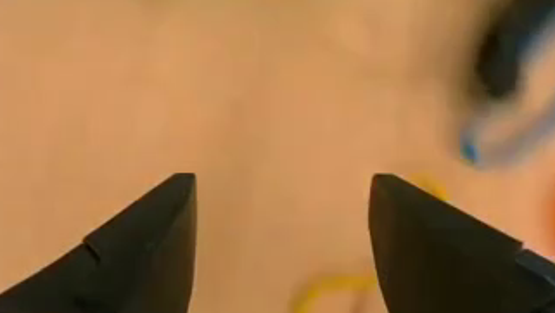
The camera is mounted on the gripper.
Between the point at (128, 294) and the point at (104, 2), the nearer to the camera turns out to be the point at (128, 294).
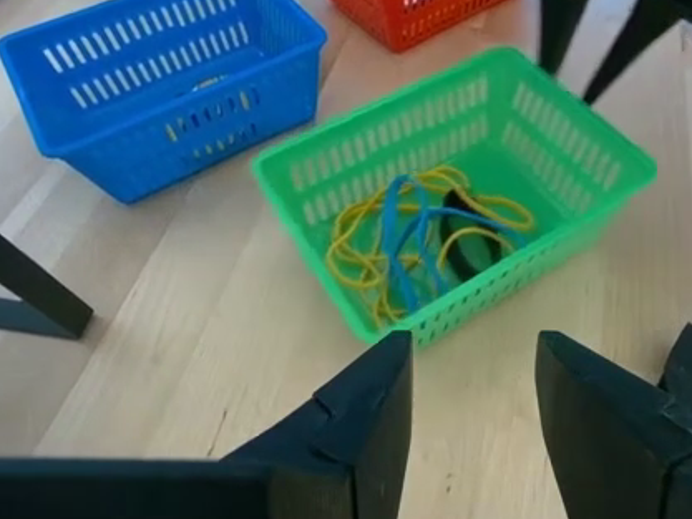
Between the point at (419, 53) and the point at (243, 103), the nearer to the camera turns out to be the point at (243, 103).
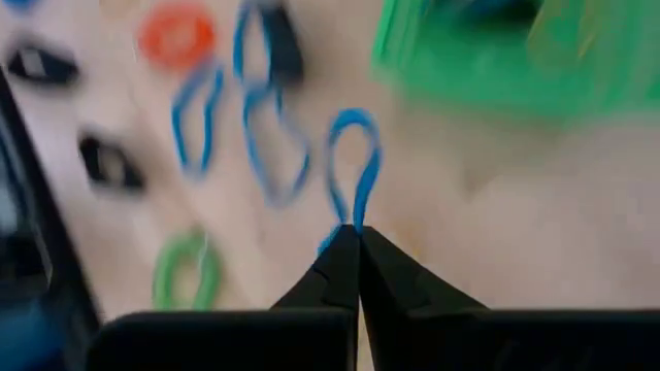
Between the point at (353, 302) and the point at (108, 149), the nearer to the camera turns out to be the point at (353, 302).
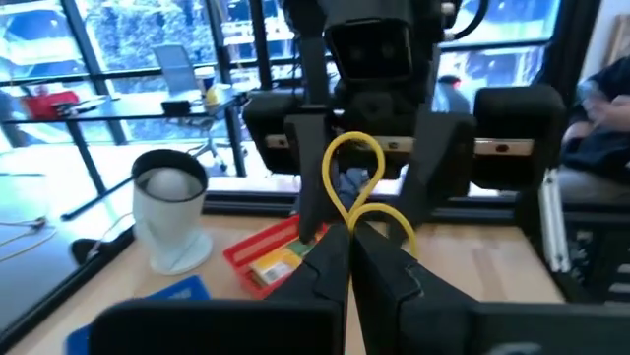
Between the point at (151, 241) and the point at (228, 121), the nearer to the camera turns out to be the point at (151, 241).
